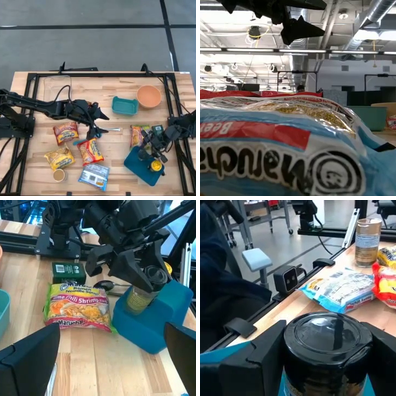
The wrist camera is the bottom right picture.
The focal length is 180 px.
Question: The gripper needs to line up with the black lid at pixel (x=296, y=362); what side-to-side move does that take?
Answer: 1.5 centimeters to the left

